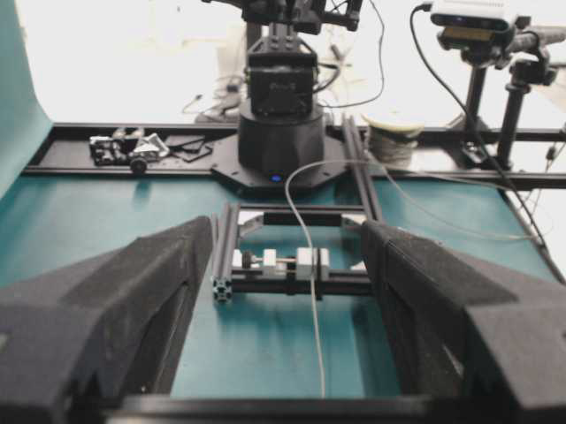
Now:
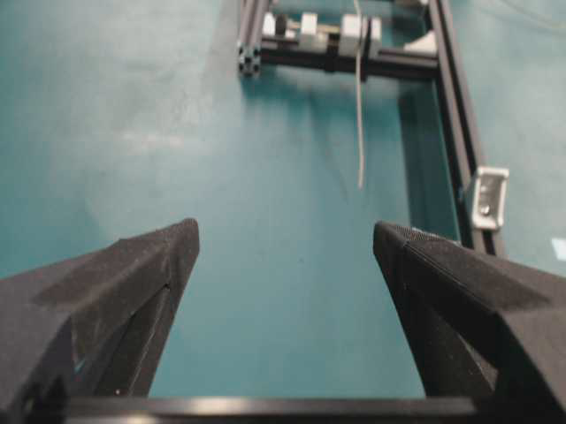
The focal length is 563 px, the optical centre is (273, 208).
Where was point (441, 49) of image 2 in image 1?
hidden
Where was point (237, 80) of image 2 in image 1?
[213, 308]
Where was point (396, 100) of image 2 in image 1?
[350, 312]
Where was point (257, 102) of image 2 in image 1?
[231, 324]
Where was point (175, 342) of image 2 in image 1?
out of view
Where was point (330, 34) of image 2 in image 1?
[288, 264]
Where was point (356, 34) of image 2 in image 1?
[309, 262]
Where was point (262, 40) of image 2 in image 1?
[232, 272]
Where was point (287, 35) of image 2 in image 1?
[253, 267]
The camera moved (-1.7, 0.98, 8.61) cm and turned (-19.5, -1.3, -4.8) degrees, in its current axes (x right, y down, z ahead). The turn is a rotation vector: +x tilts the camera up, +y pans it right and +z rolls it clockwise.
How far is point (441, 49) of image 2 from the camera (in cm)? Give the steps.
Same point in image 1: hidden, so can't triangulate
Depth by eye ~ 48.7 cm
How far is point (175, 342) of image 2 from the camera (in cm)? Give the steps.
Same point in image 1: out of view, so can't triangulate
Depth by eye ~ 32.7 cm
